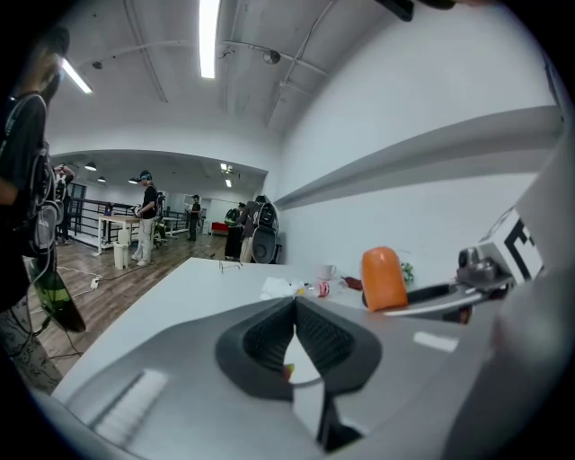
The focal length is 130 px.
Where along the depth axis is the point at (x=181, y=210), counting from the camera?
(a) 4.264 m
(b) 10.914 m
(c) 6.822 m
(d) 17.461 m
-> a
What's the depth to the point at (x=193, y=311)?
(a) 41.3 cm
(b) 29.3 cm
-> b
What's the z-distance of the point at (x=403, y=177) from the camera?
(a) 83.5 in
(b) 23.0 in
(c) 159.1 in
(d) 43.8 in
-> b
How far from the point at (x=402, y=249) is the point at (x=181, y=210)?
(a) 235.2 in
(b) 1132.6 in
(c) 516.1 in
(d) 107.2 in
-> a
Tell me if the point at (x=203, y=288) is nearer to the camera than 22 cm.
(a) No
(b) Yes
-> a
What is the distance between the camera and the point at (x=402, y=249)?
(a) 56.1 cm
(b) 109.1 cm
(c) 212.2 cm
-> a
